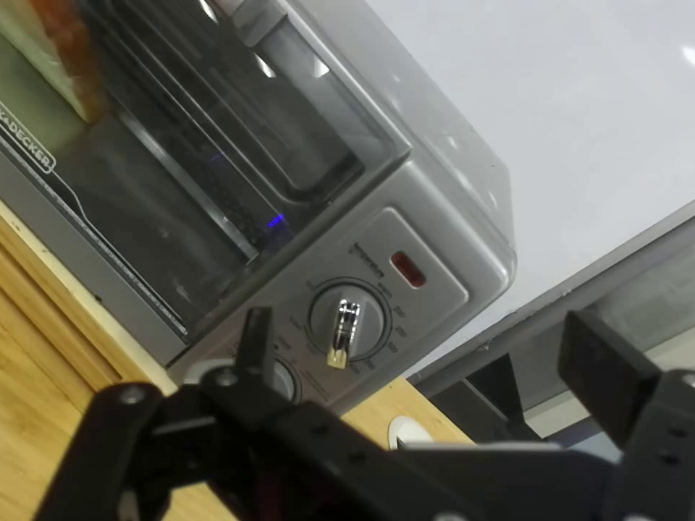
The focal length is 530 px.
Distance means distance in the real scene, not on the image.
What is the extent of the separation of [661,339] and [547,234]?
89.85 inches

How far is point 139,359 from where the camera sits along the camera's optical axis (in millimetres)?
283

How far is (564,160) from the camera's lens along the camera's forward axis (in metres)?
0.695

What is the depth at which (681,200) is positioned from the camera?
69.9 cm

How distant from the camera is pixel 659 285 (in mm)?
3016

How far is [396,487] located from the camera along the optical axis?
0.076m

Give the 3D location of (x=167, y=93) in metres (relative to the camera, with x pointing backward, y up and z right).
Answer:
(-0.389, 0.124, -0.133)

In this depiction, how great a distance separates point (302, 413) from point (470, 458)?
3.1 centimetres

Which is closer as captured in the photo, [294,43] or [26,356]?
[294,43]

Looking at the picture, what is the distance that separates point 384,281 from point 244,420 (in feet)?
0.531

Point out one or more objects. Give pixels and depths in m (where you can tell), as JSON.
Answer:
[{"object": "glass door", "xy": [171, 144]}, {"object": "red indicator", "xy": [407, 270], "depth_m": 0.253}, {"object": "top knob", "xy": [345, 323], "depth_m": 0.246}]

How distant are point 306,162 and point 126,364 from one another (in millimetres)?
216

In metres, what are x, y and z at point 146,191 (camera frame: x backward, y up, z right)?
(-0.355, 0.047, -0.136)

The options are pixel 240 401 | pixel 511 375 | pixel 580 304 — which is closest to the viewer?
pixel 240 401

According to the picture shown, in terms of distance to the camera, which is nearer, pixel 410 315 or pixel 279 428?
pixel 279 428

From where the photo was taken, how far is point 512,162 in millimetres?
699

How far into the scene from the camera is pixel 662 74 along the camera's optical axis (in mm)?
637

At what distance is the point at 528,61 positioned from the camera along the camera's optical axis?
0.642 m
